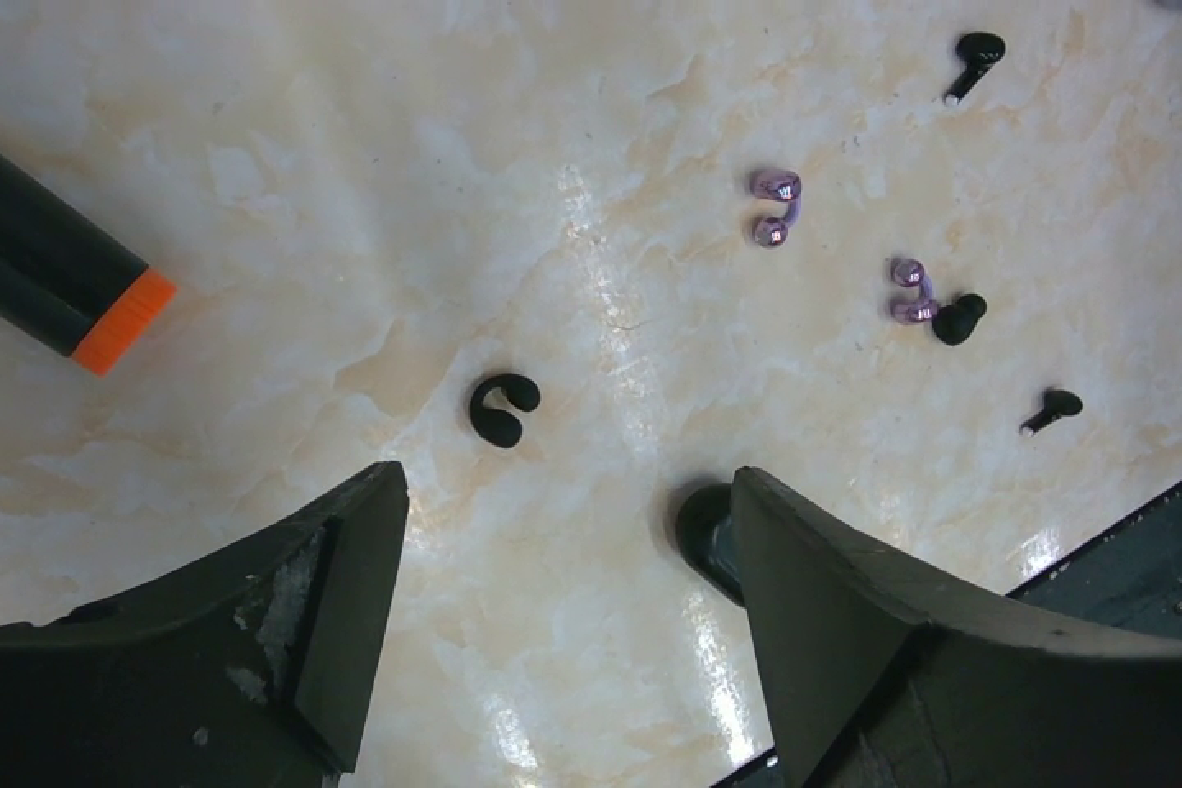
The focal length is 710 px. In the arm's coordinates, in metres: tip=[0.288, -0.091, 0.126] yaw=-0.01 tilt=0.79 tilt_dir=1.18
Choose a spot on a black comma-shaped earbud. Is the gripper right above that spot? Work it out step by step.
Black comma-shaped earbud: at (494, 429)
Going straight down, the gripper lands at: (451, 402)
Error right in the picture ≈ 0.014 m
Error up in the picture ≈ -0.009 m
Picture right, in the arm's axes = (cos(yaw), sin(yaw)) = (cos(-0.01), sin(-0.01)) = (1.000, -0.010)
Picture up, in the arm's axes = (-sin(yaw), cos(yaw)) = (0.010, 1.000)
Move = error right × picture right + error up × picture up = 0.014 × (1.000, -0.010) + (-0.009) × (0.010, 1.000) = (0.014, -0.009) m
Goal = tip + move = (0.288, -0.091) + (0.014, -0.009) = (0.302, -0.100) m
Length of the move = √(0.014² + (-0.009)²) = 0.017 m
Lined up (within 0.02 m)? 0.017 < 0.02, so yes
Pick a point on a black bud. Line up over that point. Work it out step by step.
Black bud: at (959, 317)
Going straight down, the gripper lands at: (451, 402)
Error right in the picture ≈ 0.237 m
Error up in the picture ≈ 0.028 m
Picture right, in the arm's axes = (cos(yaw), sin(yaw)) = (cos(-0.01), sin(-0.01)) = (1.000, -0.010)
Picture up, in the arm's axes = (-sin(yaw), cos(yaw)) = (0.010, 1.000)
Move = error right × picture right + error up × picture up = 0.237 × (1.000, -0.010) + 0.028 × (0.010, 1.000) = (0.237, 0.026) m
Goal = tip + move = (0.288, -0.091) + (0.237, 0.026) = (0.525, -0.065) m
Length of the move = √(0.237² + 0.026²) = 0.238 m
Lined up before the move (within 0.02 m)? 0.238 ≥ 0.02, so no
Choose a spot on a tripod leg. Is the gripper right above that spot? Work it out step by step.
Tripod leg: at (4, 230)
Going straight down, the gripper lands at: (451, 402)
Error right in the picture ≈ -0.118 m
Error up in the picture ≈ 0.055 m
Picture right, in the arm's axes = (cos(yaw), sin(yaw)) = (cos(-0.01), sin(-0.01)) = (1.000, -0.010)
Picture up, in the arm's axes = (-sin(yaw), cos(yaw)) = (0.010, 1.000)
Move = error right × picture right + error up × picture up = -0.118 × (1.000, -0.010) + 0.055 × (0.010, 1.000) = (-0.117, 0.056) m
Goal = tip + move = (0.288, -0.091) + (-0.117, 0.056) = (0.171, -0.035) m
Length of the move = √((-0.117)² + 0.056²) = 0.130 m
Lined up (within 0.02 m)? 0.130 ≥ 0.02, so no
